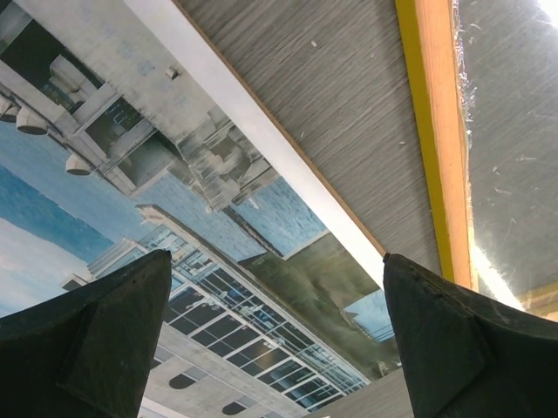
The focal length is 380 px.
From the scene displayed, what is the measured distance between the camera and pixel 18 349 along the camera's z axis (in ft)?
0.210

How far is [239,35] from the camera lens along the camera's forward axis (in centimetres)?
15.9

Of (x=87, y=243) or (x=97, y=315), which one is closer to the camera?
(x=97, y=315)

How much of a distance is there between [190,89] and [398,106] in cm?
10.0

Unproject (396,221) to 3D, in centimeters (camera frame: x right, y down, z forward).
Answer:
(7.1, 0.8, 22.7)

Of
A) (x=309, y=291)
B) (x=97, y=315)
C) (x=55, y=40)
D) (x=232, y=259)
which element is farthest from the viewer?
(x=309, y=291)

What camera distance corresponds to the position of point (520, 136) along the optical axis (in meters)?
0.205

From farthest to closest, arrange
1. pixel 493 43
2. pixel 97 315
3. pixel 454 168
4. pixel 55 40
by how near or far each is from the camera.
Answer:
pixel 454 168 > pixel 493 43 > pixel 55 40 > pixel 97 315

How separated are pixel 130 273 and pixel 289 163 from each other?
0.101m

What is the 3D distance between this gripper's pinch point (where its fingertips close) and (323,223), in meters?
0.073

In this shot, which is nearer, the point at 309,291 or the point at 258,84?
the point at 258,84

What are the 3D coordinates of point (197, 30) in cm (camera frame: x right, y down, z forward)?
(-3.3, -7.3, 15.3)

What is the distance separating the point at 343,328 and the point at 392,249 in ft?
0.247

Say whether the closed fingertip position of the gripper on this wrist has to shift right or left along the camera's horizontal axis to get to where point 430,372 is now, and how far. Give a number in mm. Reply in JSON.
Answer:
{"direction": "right", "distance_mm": 43}

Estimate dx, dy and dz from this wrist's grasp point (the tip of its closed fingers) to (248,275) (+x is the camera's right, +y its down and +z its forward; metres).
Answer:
(-0.017, 0.022, 0.083)

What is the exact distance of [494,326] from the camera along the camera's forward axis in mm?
73

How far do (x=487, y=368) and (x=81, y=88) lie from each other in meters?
0.172

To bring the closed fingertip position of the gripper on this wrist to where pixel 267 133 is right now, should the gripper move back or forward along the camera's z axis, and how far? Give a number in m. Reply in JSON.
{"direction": "forward", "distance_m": 0.032}

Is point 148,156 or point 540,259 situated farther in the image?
point 540,259

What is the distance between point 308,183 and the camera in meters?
0.200

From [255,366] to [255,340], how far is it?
31mm

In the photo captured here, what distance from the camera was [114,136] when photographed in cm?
17.3

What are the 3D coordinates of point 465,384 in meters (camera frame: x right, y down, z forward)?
(0.042, 0.039, 0.083)

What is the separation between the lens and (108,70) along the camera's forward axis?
0.157m

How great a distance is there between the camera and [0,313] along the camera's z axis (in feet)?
0.739

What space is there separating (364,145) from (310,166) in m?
0.030

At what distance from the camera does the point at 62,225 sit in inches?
7.70
